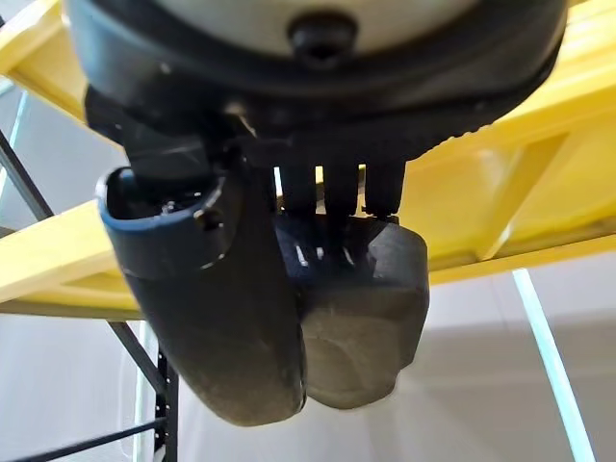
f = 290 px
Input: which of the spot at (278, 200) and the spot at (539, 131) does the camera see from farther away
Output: spot at (539, 131)
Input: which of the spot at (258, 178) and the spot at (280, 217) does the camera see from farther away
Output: spot at (280, 217)
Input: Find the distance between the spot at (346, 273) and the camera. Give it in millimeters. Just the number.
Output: 84
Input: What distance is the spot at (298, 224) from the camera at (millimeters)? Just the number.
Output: 96
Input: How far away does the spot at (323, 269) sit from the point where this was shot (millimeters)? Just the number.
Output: 84
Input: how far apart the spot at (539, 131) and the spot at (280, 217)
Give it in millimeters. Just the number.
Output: 126
